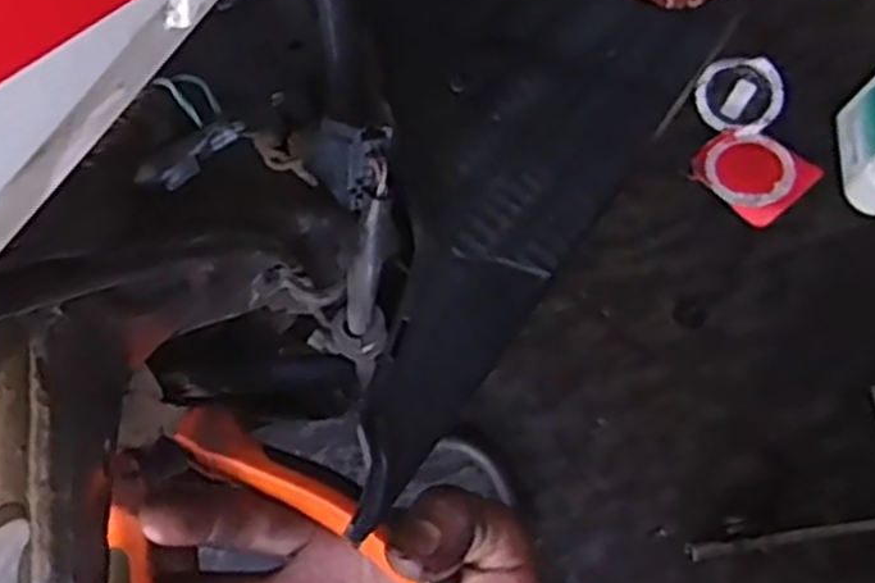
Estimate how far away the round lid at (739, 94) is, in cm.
77.0
